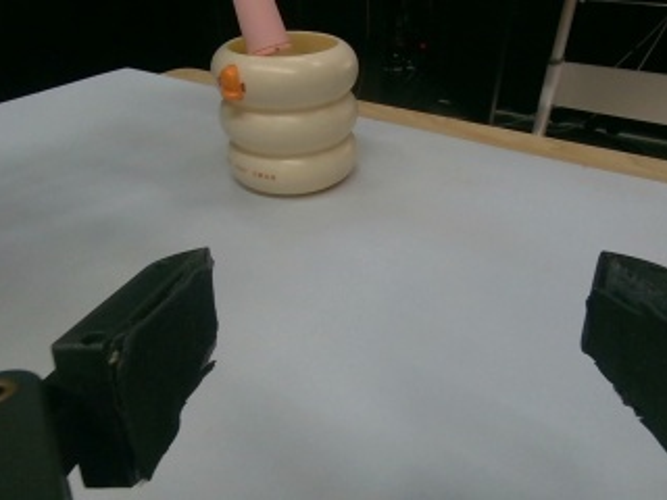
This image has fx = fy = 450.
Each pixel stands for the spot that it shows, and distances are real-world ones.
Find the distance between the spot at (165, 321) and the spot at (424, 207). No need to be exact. 0.27 m
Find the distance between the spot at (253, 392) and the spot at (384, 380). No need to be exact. 0.06 m
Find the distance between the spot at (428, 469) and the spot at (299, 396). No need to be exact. 0.06 m
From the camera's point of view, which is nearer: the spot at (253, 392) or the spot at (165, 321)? the spot at (165, 321)
